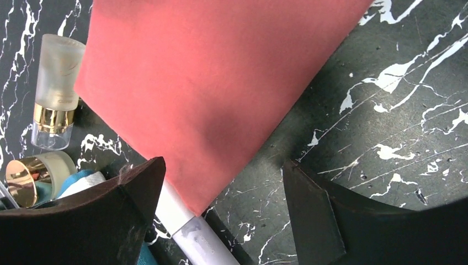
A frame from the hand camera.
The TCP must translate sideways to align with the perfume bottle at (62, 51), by 0.154 m left.
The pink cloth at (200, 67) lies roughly 0.076 m from the fingertips.
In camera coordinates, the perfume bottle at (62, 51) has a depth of 0.225 m.
